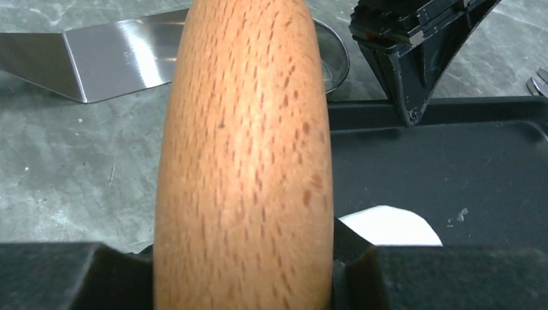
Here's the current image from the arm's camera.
### From where this photo was taken, how far away is pixel x=37, y=194?
1: 112 millimeters
2: 62 millimeters
3: 35 millimeters
4: 200 millimeters
4

### Would pixel x=69, y=91 be more than 400 millimeters from the camera in this shot?
1: Yes
2: No
2

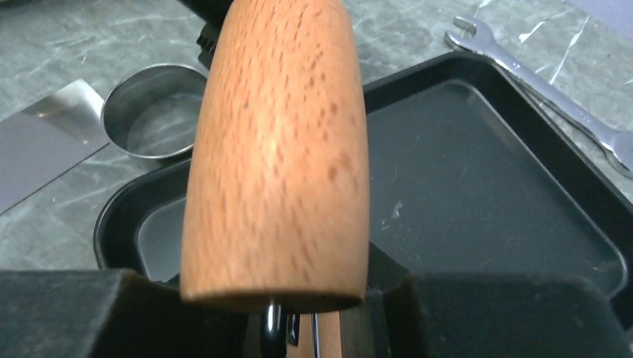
### From where this photo was taken, how far away is pixel x=393, y=146?
1: 175 millimeters
2: 417 millimeters
3: 113 millimeters
4: 270 millimeters
4

### Would pixel x=109, y=32 be more than 200 millimeters from the camera in this shot?
1: Yes
2: No
1

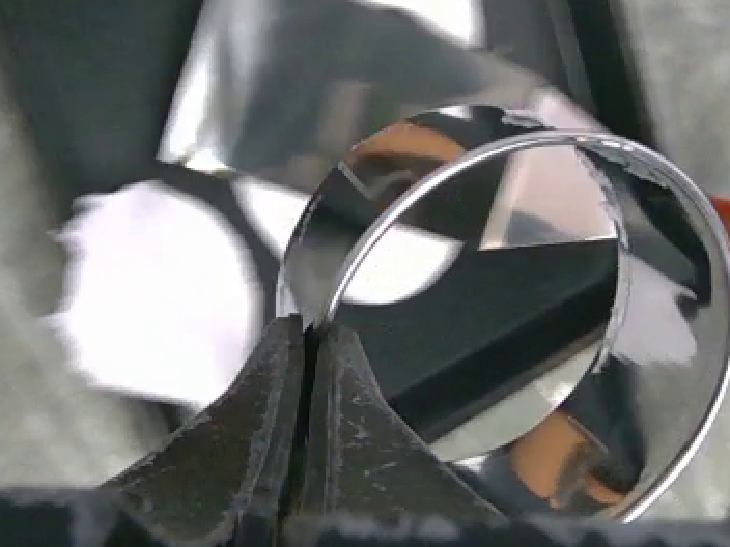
### From where this photo was taken, how far away is pixel x=490, y=185?
1: 91 millimeters
2: 162 millimeters
2

### Would pixel x=52, y=104 be more than 500 millimeters from the camera in this shot?
1: Yes
2: No
2

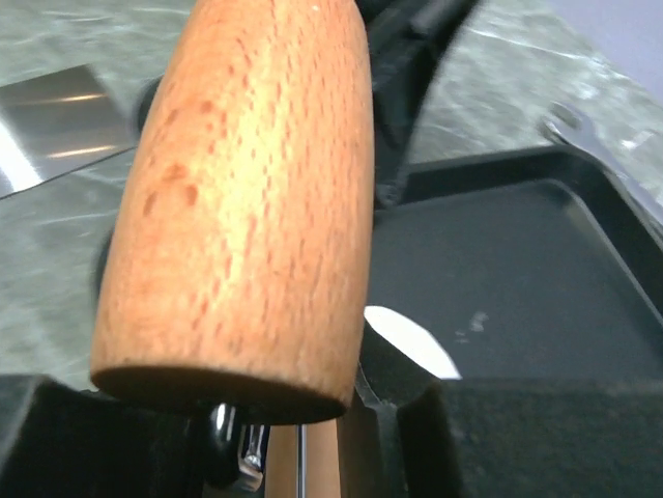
### From where this photo was taken, how far away is pixel x=82, y=70?
1: 536 millimeters
2: 137 millimeters
3: 271 millimeters
3

### Would pixel x=106, y=181 be more than 300 millimeters from the camera in this shot?
1: Yes
2: No
2

